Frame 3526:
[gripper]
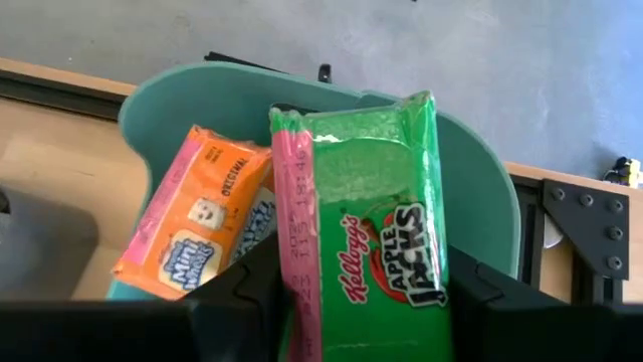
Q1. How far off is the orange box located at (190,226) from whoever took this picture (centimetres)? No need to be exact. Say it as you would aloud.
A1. thirteen centimetres

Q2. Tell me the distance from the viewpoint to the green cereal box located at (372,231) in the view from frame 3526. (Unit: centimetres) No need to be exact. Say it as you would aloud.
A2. seven centimetres

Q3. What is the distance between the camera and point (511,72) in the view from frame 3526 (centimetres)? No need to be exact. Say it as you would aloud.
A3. one hundred twenty-one centimetres

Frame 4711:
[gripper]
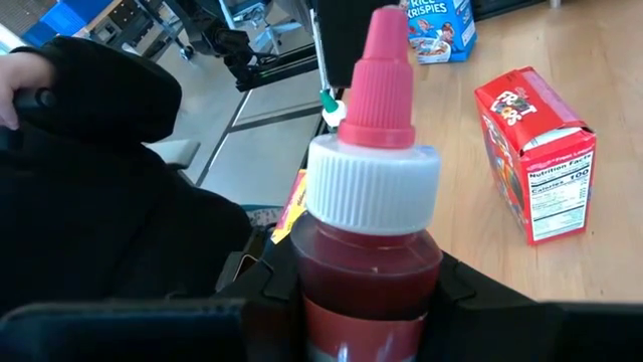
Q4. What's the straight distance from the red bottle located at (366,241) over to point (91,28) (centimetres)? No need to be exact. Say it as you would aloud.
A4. three hundred forty-one centimetres

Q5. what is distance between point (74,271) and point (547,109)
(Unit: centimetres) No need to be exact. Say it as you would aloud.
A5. fifty-seven centimetres

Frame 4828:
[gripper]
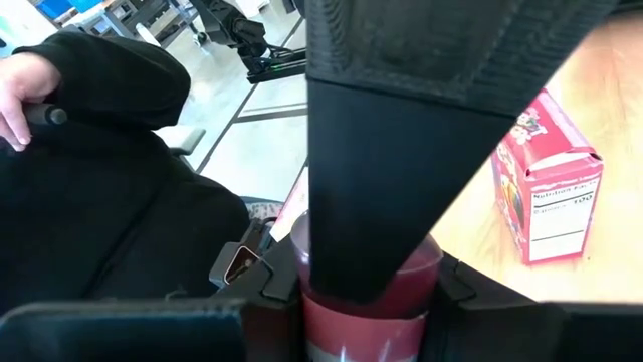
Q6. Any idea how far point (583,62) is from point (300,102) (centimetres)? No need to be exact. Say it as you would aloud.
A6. one hundred ninety-six centimetres

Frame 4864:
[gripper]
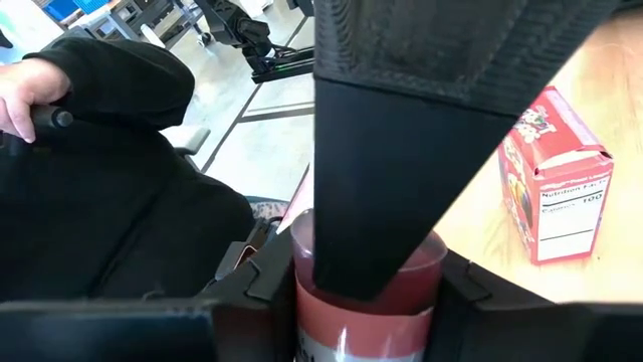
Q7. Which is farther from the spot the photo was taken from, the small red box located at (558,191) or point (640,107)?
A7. point (640,107)

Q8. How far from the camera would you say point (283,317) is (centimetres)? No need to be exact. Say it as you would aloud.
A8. seven centimetres

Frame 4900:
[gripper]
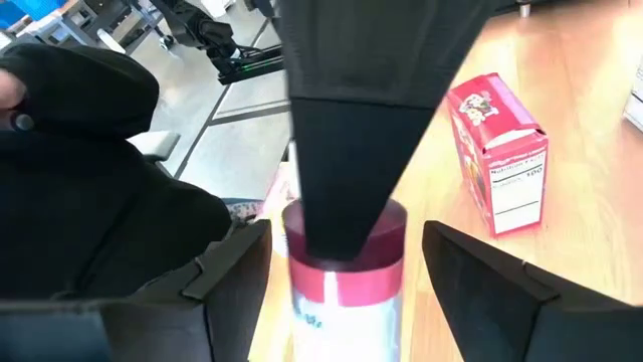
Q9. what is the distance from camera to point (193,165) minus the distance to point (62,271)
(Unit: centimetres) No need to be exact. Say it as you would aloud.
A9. one hundred seventy-six centimetres

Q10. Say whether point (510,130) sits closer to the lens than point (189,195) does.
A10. yep

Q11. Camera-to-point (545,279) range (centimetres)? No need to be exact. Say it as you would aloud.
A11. seven centimetres

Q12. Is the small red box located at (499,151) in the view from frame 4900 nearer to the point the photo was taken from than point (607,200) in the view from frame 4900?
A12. yep

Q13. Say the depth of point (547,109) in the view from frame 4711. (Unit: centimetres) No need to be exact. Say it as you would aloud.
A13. nineteen centimetres

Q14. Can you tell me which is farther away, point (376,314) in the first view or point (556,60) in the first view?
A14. point (556,60) in the first view

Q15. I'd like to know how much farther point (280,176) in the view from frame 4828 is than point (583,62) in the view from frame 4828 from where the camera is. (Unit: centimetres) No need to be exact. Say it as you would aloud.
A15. one hundred forty-five centimetres

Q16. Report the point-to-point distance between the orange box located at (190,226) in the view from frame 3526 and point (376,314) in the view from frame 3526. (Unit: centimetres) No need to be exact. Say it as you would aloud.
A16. nine centimetres

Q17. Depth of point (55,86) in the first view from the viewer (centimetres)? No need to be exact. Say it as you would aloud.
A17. twenty-seven centimetres

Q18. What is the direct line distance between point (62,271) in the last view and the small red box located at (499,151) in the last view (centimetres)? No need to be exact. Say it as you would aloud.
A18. fifty-five centimetres

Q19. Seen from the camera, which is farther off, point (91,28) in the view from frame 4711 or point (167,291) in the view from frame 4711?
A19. point (91,28) in the view from frame 4711

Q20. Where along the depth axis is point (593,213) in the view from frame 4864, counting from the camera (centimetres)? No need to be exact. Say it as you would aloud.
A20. twenty-one centimetres

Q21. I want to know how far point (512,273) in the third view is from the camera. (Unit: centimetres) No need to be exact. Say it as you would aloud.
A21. twenty-seven centimetres

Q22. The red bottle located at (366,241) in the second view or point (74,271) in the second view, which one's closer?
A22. the red bottle located at (366,241) in the second view

